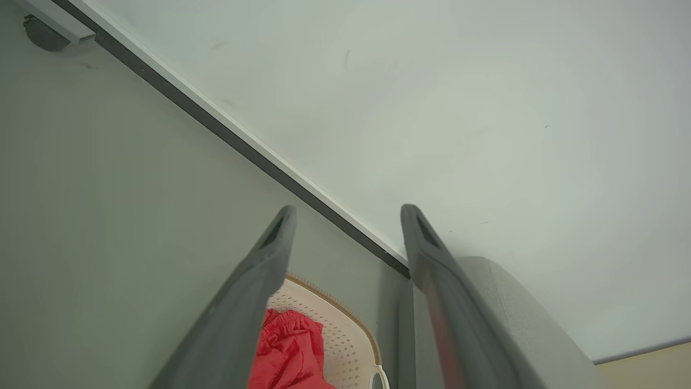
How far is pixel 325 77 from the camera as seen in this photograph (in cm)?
54.3

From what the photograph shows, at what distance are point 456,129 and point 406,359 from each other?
1.867ft

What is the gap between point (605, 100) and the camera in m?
0.52

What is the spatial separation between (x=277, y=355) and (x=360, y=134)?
1.570ft

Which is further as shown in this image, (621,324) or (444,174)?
(621,324)

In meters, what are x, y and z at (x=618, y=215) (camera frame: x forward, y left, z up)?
(0.693, -0.758, -0.027)

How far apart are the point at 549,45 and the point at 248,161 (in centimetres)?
69.4

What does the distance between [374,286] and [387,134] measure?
459mm

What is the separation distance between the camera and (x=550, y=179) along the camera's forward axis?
25.51 inches

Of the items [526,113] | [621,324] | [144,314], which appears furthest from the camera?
[621,324]

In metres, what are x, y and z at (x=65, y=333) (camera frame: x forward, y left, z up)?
(0.315, 0.367, -0.167)

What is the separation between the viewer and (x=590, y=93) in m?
0.51

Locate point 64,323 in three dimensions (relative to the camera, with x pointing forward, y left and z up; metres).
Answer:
(0.318, 0.371, -0.155)

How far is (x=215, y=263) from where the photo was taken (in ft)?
1.64

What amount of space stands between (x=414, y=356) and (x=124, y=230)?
2.155 feet

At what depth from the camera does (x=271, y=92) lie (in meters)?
0.57

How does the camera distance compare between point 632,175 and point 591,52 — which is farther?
point 632,175

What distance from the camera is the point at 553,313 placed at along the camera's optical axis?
3.279ft

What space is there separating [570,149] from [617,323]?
997 millimetres

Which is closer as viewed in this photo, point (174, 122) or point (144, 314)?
point (144, 314)

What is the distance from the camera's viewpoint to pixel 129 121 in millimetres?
505

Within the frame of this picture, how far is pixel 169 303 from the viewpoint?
418 mm

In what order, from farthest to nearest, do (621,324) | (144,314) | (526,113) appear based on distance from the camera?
(621,324) → (526,113) → (144,314)
